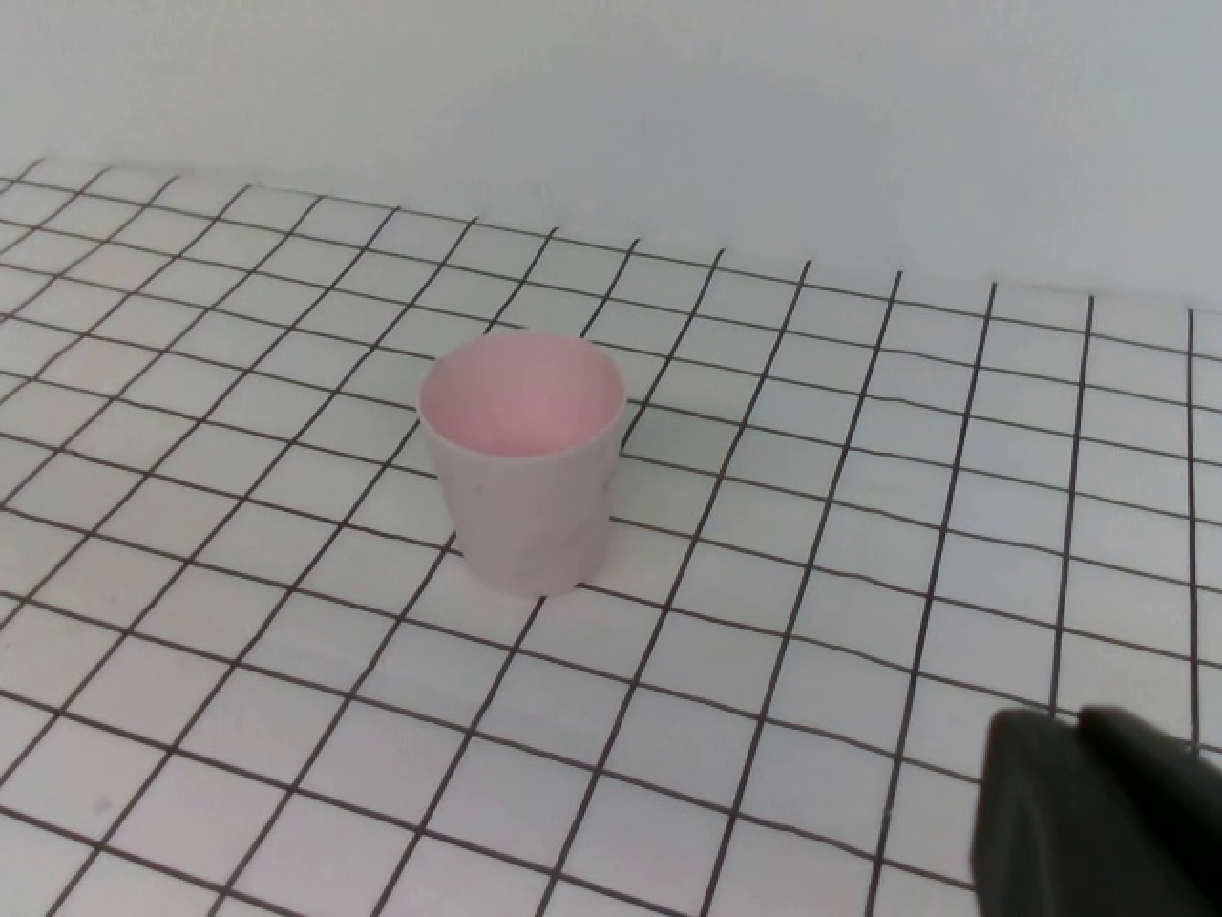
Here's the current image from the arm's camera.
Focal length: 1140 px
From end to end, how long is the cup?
0.102 metres
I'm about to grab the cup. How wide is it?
0.066 metres
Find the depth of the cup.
0.457 metres
